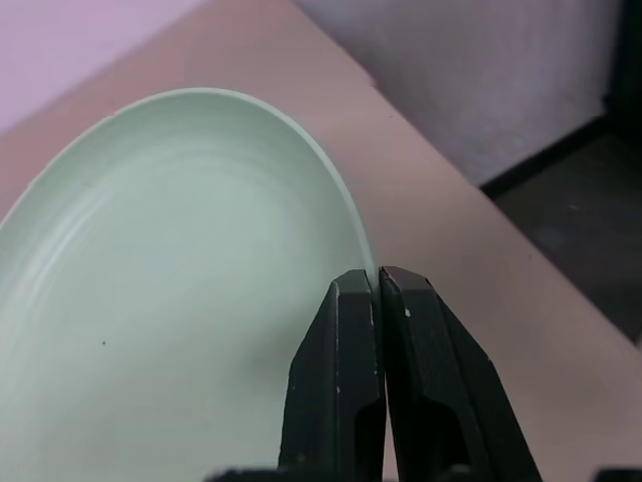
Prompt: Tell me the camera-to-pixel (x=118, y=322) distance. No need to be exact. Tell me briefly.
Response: Along the camera's viewing axis, pixel (x=118, y=322) is 0.16 meters out.

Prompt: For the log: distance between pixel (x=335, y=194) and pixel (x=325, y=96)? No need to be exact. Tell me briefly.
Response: The distance from pixel (x=335, y=194) to pixel (x=325, y=96) is 0.24 meters.

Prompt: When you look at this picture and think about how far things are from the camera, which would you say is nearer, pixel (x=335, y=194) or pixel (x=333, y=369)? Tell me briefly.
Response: Of pixel (x=335, y=194) and pixel (x=333, y=369), the shallower in depth is pixel (x=333, y=369).

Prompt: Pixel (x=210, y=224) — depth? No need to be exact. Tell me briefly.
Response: Relative to the camera, pixel (x=210, y=224) sits at a depth of 0.15 meters.

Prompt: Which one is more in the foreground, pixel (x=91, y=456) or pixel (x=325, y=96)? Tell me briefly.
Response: Of pixel (x=91, y=456) and pixel (x=325, y=96), the one in front from the camera's view is pixel (x=91, y=456).

